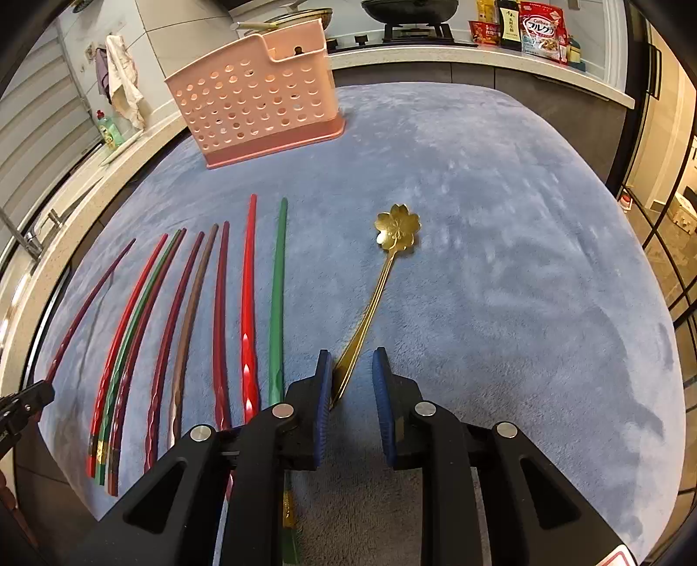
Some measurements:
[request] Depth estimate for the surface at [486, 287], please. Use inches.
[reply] 5.2
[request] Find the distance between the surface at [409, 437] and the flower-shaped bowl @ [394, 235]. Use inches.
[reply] 4.4
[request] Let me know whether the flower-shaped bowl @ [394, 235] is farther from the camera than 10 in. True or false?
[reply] false
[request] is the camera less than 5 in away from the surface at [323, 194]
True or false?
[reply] false
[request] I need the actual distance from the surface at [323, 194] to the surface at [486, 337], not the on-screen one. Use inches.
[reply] 6.2
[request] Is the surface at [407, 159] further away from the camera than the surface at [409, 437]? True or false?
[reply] true
